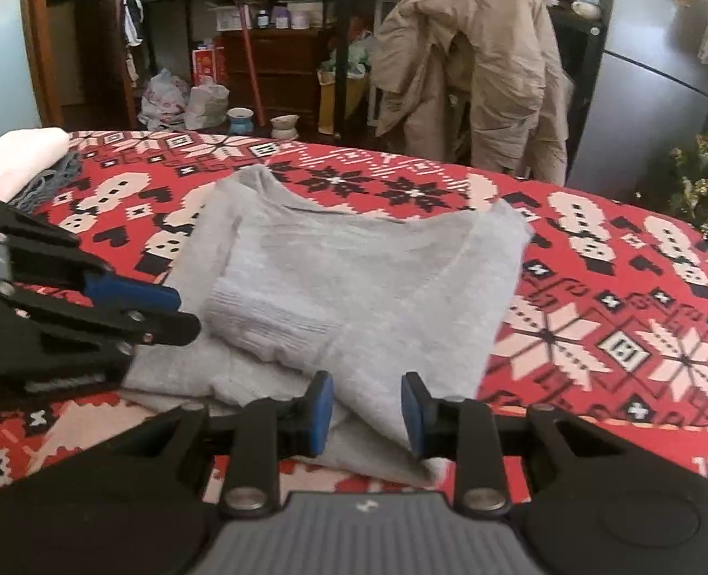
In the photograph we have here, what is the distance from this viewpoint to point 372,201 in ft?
1.234

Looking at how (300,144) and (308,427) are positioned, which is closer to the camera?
(308,427)

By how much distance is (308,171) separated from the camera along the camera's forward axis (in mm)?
422

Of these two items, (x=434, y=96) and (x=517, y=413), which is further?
(x=434, y=96)

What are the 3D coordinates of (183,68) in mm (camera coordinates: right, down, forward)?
(-1032, -1304, 2019)

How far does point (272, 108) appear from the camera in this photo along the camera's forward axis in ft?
5.632

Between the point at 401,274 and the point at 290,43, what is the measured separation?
5.410 feet

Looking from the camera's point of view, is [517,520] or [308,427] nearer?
[517,520]

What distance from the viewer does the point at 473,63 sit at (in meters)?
0.898

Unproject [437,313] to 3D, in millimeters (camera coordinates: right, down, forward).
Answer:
(49, 15, 238)

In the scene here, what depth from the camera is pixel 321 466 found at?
0.188 m

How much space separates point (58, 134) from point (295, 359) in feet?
1.389

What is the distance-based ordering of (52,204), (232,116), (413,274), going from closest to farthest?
(413,274) → (52,204) → (232,116)

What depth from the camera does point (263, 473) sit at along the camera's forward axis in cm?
6.2

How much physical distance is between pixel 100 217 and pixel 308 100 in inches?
59.88

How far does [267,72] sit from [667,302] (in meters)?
1.776

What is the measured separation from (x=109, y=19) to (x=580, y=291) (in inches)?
91.44

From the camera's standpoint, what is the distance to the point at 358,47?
152.5 centimetres

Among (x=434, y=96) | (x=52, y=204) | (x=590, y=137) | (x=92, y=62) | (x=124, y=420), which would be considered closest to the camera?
(x=124, y=420)

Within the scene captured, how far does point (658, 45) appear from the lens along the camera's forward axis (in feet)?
3.035

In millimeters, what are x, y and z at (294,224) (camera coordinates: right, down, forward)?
(-46, -48, 305)

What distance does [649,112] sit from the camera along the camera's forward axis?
1.092 meters

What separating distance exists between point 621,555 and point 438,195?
0.382 m
